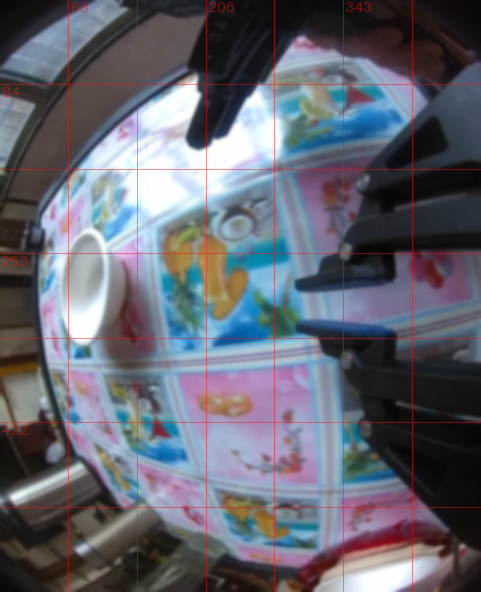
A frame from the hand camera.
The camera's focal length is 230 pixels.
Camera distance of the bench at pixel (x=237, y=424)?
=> about 18.8 cm
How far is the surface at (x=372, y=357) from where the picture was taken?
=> about 7.0 cm
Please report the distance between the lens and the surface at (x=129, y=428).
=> about 25.5 cm
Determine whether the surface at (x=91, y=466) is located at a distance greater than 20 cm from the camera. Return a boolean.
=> true
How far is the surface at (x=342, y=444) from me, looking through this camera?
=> about 15.2 cm
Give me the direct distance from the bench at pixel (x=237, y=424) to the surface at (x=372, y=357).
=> about 15.6 cm
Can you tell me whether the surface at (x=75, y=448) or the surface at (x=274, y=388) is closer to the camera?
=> the surface at (x=274, y=388)
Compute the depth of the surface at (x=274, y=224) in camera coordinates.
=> about 17.0 cm
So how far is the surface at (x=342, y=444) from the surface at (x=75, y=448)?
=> about 60.2 cm
